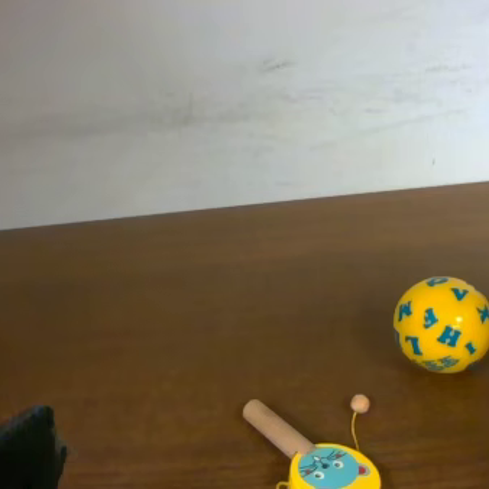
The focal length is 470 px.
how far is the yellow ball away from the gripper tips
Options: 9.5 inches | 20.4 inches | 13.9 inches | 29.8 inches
9.5 inches
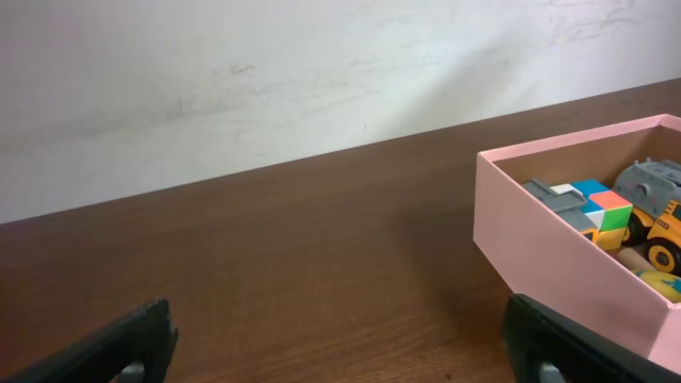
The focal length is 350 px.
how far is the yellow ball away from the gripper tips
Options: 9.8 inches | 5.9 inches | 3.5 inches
9.8 inches
